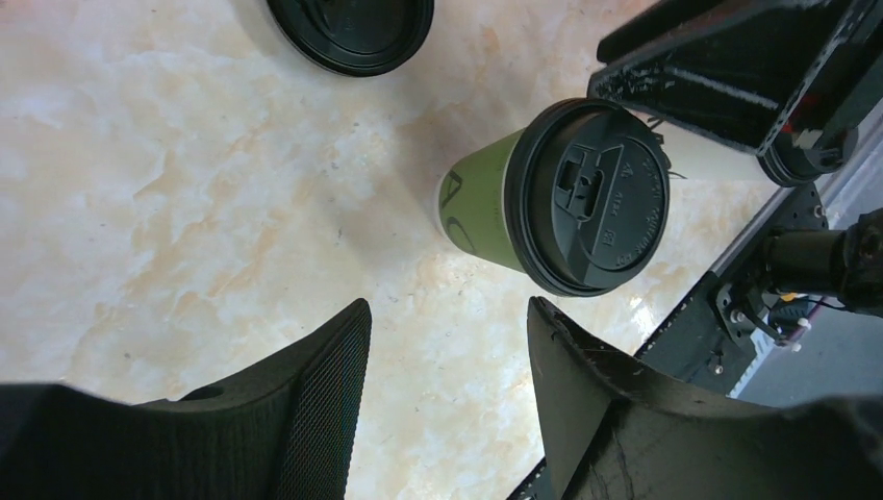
What is the remaining forward travel for the fingers to reach the black lid at <359, 36>?
[A] 0.17 metres [B] 0.08 metres [C] 0.04 metres
A
Is the black lid at <359, 36> on the gripper's line, within 0.02 metres?
[A] No [B] Yes
A
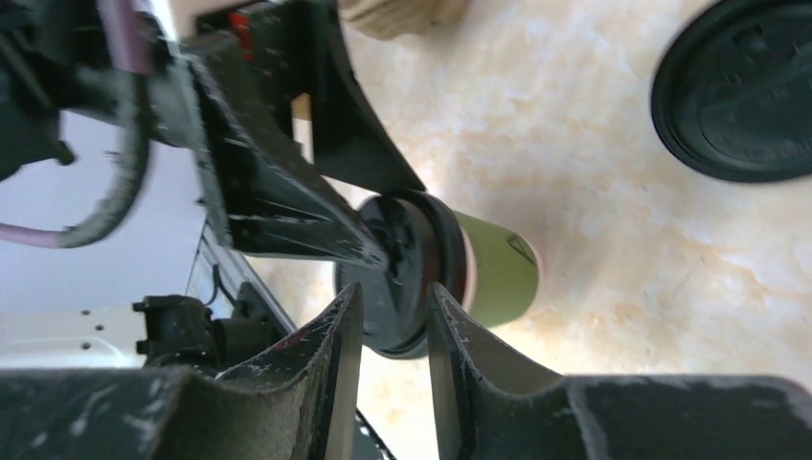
What is the remaining forward travel for the fingers to reach the black lid at <732, 93>?
[A] 0.10 metres [B] 0.16 metres
A
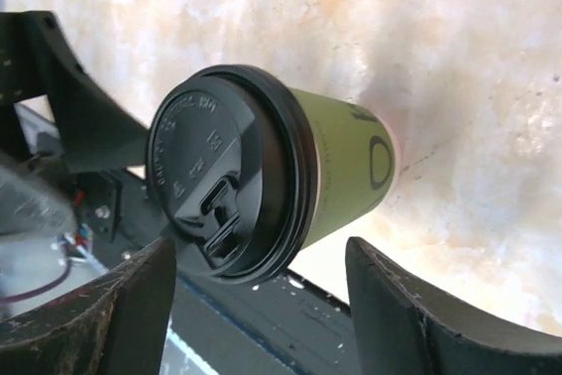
What is the remaining forward travel for the fingers to reach the black lid? A rough figure will do.
0.02 metres.
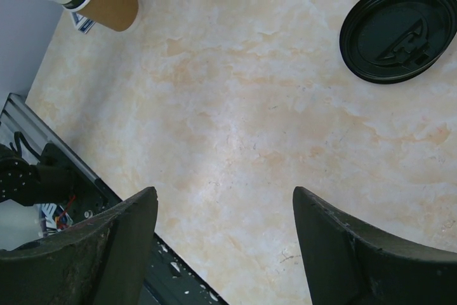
What is the remaining forward travel for the fingers to reach the lid?
[A] 0.17 metres [B] 0.88 metres [C] 0.51 metres [D] 0.30 metres
A
